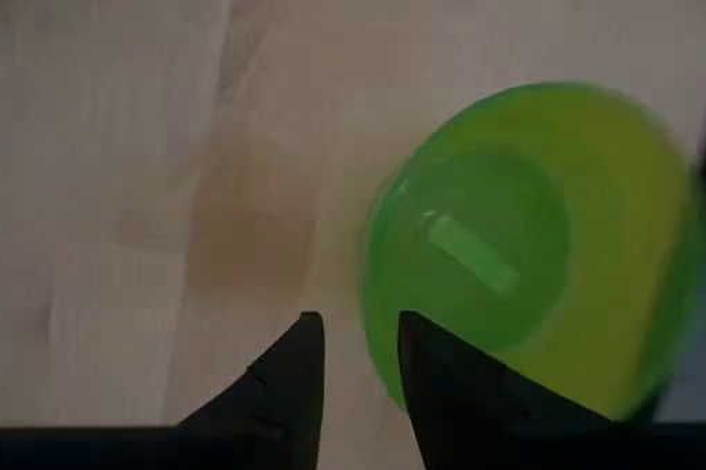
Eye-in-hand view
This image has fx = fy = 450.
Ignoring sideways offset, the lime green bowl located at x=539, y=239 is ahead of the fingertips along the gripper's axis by 0.07 m.
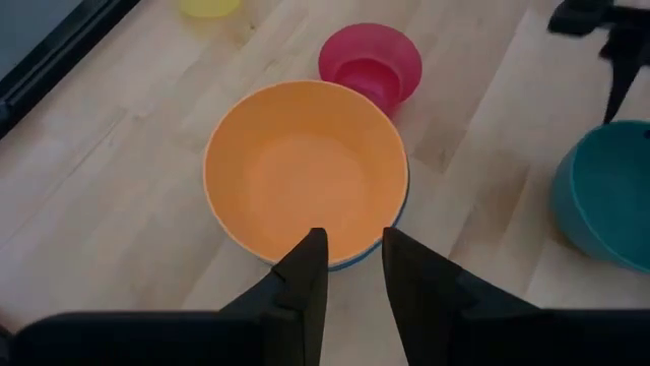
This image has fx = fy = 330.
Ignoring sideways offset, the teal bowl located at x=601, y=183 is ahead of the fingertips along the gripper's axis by 0.25 m.
